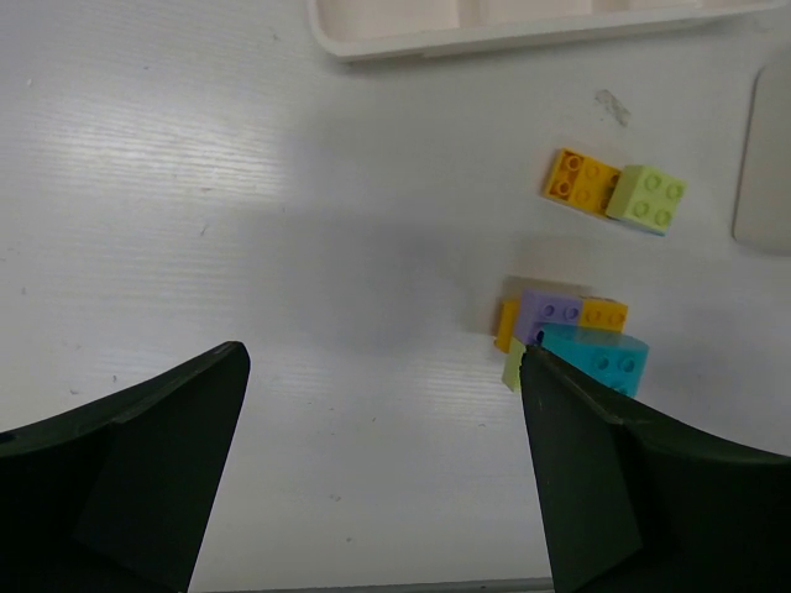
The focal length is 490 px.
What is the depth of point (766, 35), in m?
0.327
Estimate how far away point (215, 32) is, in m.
0.268
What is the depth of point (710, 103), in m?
0.332
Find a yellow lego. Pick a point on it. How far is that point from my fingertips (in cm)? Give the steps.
Where the fingertips would meet: pixel (375, 355), depth ≈ 14.9 cm
Yellow lego: pixel (583, 182), depth ≈ 31.1 cm
Ahead = object depth - fingertip depth = 31.1 - 14.9 = 16.2 cm
Right of the fingertips ≈ 12.7 cm
Down from the fingertips ≈ -9.3 cm
Total distance = √(ahead² + right² + down²) = √(16.2² + 12.7² + (-9.3)²) = 22.6 cm
